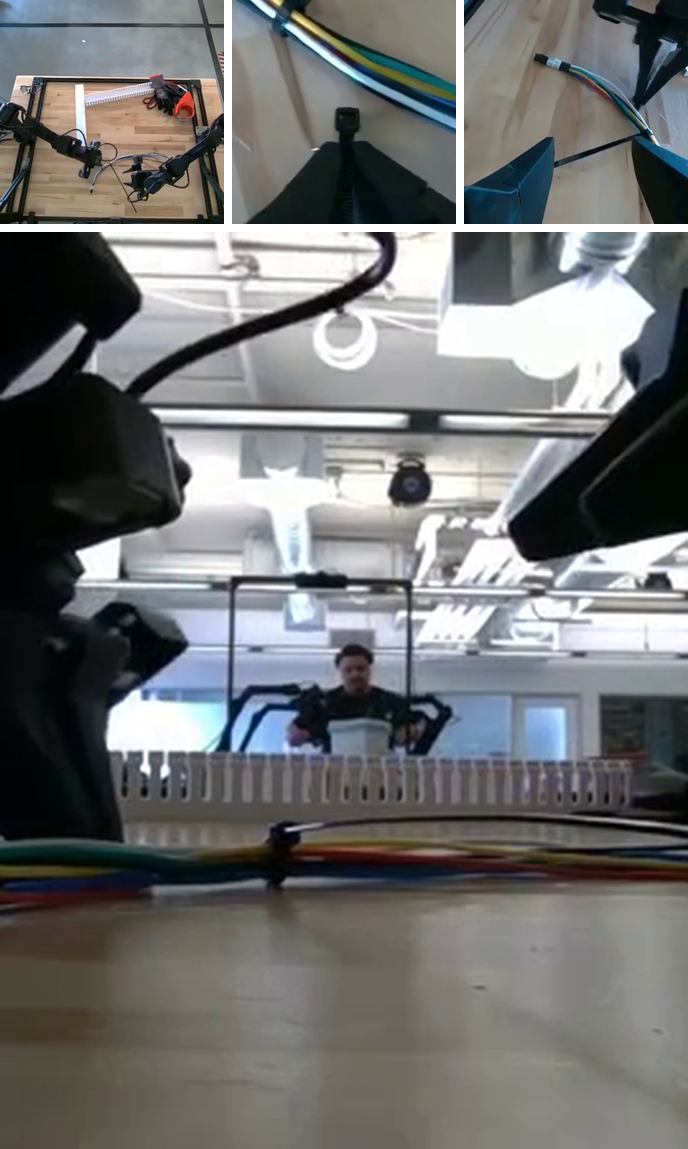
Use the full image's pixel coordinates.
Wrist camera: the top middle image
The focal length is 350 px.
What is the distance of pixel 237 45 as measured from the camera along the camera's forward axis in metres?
0.096

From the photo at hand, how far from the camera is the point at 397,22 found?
0.099 m

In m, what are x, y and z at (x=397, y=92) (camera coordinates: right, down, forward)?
(0.014, -0.005, 0.096)

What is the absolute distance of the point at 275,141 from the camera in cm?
9.3

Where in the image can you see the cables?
(415,84)

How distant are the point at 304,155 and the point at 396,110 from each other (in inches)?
1.10

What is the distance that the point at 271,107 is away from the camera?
9.4cm

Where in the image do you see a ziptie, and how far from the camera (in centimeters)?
(346, 124), 9.3 centimeters

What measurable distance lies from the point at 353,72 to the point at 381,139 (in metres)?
0.020

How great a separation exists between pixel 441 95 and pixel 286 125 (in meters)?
0.042

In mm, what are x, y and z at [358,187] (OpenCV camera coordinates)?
(3, 19, 91)

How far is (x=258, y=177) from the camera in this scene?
0.091 meters

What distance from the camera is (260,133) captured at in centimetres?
9.3

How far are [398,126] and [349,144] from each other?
0.046ft

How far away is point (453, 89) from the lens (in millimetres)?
96

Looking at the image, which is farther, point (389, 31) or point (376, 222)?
point (389, 31)

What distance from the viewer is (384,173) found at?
0.082 meters
